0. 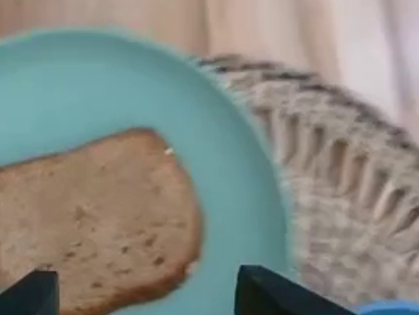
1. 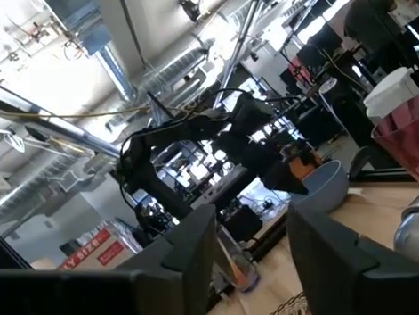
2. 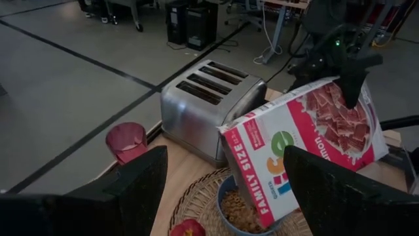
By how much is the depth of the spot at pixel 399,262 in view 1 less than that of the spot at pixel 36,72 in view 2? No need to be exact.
2468 millimetres

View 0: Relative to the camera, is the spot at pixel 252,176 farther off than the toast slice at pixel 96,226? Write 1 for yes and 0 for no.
1

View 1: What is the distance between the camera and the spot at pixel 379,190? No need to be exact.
530 millimetres

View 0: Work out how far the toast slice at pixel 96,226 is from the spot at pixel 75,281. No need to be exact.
28 millimetres

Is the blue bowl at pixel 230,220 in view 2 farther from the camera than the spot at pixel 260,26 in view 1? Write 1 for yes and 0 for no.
0

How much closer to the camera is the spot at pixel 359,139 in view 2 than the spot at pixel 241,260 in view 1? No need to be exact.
201 millimetres

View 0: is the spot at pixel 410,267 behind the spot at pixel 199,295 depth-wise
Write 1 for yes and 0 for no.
1

